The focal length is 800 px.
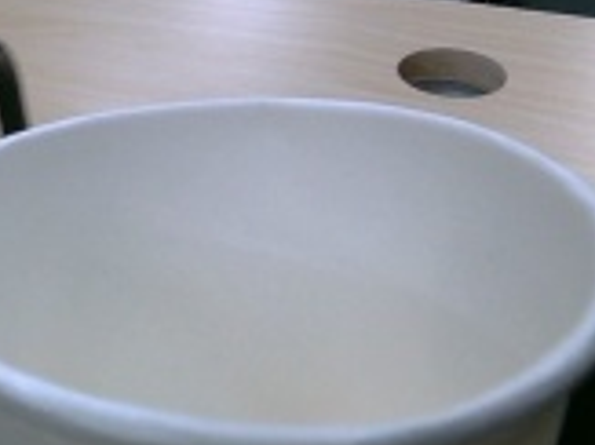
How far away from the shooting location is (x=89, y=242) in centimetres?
9.8

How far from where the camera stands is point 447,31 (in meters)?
0.432

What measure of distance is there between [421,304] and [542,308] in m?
0.017

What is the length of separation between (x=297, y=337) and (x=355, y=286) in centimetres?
1.3

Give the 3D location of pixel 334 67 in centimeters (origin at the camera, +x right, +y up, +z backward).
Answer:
(1.6, 7.6, -39.8)

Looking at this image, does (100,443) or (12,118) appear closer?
(100,443)

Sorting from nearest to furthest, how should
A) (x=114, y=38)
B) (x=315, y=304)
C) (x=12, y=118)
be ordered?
1. (x=315, y=304)
2. (x=12, y=118)
3. (x=114, y=38)

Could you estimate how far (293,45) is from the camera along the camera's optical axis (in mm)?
416

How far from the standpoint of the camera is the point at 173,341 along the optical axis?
0.368 ft

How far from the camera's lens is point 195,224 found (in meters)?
0.107

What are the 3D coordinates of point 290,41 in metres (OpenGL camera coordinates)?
(-0.005, 0.094, -0.419)

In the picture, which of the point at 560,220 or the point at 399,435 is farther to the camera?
the point at 560,220

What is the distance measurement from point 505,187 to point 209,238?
3.8 cm

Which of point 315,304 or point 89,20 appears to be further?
point 89,20

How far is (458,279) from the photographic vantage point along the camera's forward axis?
0.316 feet

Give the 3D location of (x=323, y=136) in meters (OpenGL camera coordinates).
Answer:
(0.003, 0.011, -0.101)

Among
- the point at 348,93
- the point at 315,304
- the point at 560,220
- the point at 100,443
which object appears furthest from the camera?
the point at 348,93

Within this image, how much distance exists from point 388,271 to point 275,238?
0.016m

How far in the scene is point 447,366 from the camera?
0.319 ft

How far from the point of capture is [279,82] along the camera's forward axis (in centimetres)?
38.6

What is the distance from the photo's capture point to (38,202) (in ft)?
0.299

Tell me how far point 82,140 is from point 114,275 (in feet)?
0.065

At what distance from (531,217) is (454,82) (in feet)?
1.125
